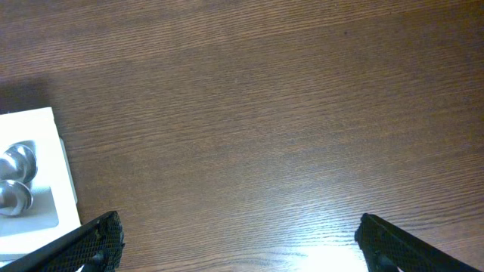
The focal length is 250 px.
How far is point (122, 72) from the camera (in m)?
0.284
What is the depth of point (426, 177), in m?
0.305
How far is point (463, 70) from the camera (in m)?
0.302
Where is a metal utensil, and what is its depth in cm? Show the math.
Pixel: (16, 195)
Endpoints: (16, 181), (16, 214)
Size in pixels = 214 − 181 = 33 px
Actual size ≈ 3.4 cm
Depth = focal length × actual size ÷ size in pixels = 250 × 3.4 ÷ 33 = 25.8 cm
